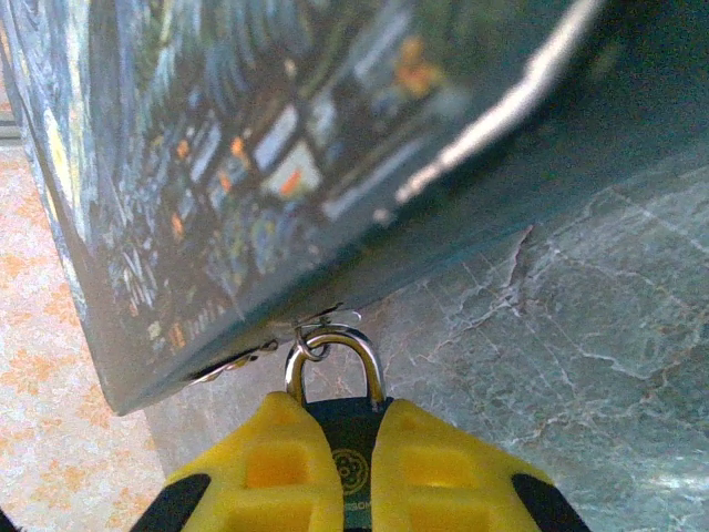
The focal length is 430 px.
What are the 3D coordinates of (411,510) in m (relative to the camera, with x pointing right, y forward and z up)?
(0.007, 0.056, -0.033)

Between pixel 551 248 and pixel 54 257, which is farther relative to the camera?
pixel 54 257

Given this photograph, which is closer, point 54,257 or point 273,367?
point 273,367

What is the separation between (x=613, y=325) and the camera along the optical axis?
0.088 metres

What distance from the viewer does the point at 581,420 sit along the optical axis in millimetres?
97

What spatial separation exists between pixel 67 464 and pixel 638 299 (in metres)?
0.668

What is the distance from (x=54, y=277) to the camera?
594 millimetres

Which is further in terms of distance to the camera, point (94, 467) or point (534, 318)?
point (94, 467)

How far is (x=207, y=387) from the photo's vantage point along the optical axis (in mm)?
300

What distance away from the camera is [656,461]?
0.286ft

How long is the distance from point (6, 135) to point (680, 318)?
0.780m

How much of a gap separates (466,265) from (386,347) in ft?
0.152

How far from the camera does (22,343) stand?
1.813ft

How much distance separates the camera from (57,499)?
0.524 m

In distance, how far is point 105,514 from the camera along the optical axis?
0.545 m

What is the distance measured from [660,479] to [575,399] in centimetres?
2.1

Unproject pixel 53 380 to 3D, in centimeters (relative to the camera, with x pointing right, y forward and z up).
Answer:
(-39.7, 55.8, -15.4)

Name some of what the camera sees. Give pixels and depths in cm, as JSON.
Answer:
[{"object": "padlock", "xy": [346, 449], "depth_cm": 7.0}]
